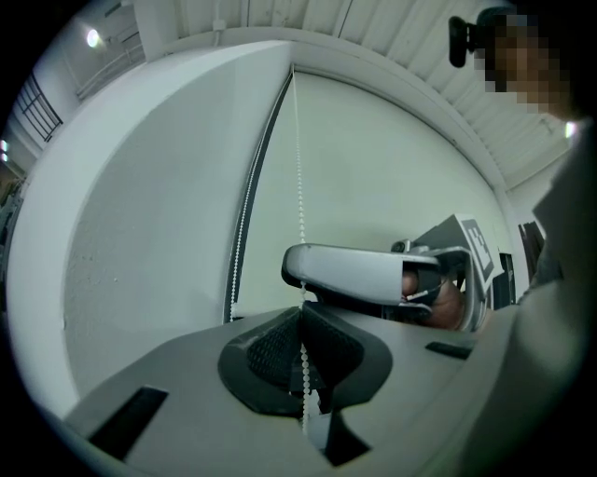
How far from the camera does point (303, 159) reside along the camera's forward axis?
0.990 ft

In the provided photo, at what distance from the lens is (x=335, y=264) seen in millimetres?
77

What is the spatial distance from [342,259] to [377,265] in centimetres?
2.1

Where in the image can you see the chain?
[298,169]

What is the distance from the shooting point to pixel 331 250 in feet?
0.262

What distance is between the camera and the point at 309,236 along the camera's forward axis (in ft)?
0.813

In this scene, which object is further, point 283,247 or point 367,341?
point 283,247

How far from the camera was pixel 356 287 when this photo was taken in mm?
71

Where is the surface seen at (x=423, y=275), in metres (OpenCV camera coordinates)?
(0.085, 0.025, 0.075)

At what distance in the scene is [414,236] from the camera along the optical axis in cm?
28.9

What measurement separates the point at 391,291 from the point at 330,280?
1.41 inches

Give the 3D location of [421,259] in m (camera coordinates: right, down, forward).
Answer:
(0.079, 0.014, 0.073)

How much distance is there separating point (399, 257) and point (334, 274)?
0.138 ft

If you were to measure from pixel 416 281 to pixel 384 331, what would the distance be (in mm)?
48

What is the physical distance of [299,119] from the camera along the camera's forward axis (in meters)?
0.357

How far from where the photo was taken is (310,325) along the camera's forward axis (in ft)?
0.293

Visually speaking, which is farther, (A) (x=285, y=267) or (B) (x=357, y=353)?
(A) (x=285, y=267)

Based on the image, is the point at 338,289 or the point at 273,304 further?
the point at 273,304
